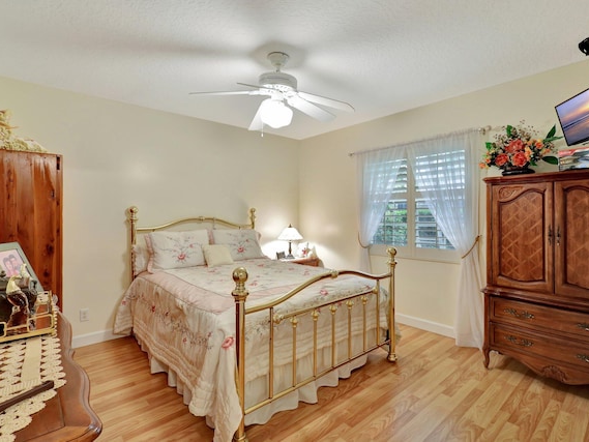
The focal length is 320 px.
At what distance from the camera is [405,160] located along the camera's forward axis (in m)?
3.68

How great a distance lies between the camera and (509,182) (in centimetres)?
250

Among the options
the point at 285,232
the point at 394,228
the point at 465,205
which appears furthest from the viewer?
the point at 285,232

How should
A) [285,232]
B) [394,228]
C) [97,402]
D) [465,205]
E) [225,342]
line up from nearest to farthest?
[225,342] → [97,402] → [465,205] → [394,228] → [285,232]

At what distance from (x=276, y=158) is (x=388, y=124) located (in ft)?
5.61

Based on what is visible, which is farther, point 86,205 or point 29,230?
point 86,205

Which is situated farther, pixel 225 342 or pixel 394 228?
pixel 394 228

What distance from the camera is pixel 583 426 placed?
1.87 m

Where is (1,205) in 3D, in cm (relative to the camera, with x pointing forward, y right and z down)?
(248, -223, -12)

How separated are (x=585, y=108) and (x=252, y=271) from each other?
2.97m

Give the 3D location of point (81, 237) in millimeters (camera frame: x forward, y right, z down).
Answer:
(3205, -2116, 166)

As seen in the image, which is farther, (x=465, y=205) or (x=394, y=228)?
(x=394, y=228)

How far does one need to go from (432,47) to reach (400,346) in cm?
267

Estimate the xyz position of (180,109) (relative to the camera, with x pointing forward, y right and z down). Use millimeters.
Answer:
(3624, -1288, -1270)

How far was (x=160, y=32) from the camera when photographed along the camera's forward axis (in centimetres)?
213

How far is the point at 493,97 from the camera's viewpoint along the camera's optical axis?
2980 millimetres

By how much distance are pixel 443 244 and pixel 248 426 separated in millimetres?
2589

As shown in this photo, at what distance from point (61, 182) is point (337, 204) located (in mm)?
3135

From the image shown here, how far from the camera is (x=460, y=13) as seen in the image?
1896mm

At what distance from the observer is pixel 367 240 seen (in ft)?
13.2

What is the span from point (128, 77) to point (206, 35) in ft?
3.60

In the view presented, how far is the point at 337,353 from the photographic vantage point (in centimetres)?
242

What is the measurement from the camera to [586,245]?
2.15 meters
